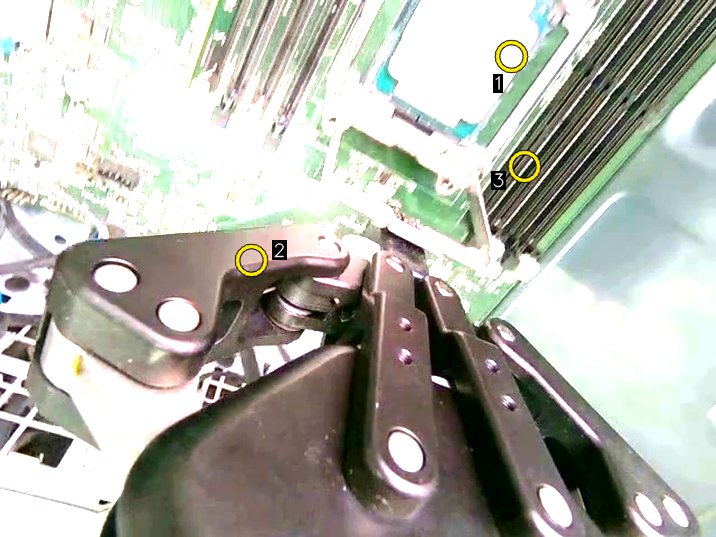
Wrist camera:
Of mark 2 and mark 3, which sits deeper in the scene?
Mark 3.
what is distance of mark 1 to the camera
Approximately 16.1 cm.
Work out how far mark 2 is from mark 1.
Approximately 12.9 cm.
